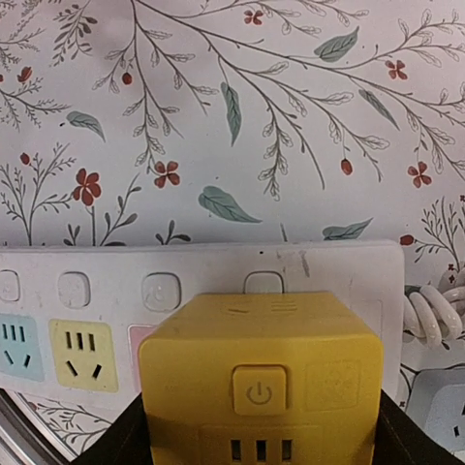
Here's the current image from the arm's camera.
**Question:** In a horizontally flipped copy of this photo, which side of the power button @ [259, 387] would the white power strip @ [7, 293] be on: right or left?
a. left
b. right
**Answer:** b. right

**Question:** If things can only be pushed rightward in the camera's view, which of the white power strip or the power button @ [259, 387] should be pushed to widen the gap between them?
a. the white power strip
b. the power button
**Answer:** b. the power button

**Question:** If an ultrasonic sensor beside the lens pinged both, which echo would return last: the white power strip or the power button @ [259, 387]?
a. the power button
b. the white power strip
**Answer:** b. the white power strip

